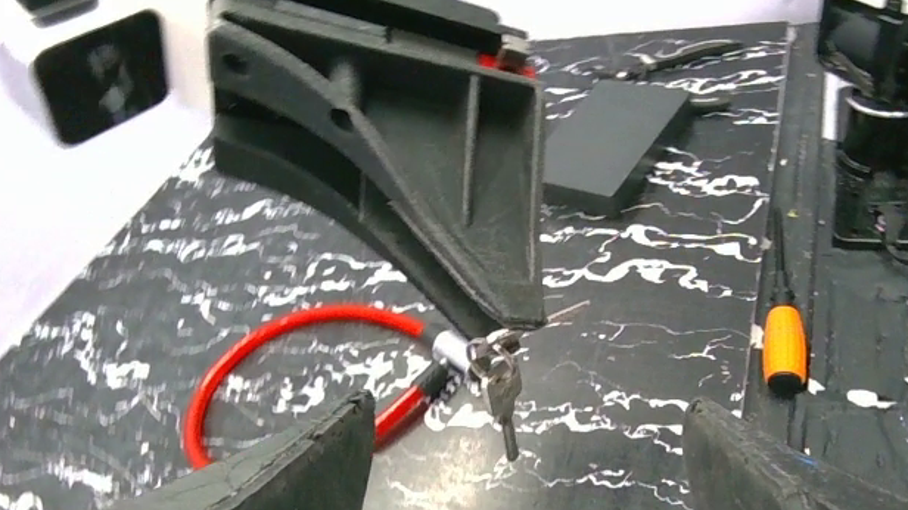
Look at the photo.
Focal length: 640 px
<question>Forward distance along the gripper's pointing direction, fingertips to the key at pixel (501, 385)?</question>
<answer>Roughly 3.9 centimetres ahead of the tips.</answer>
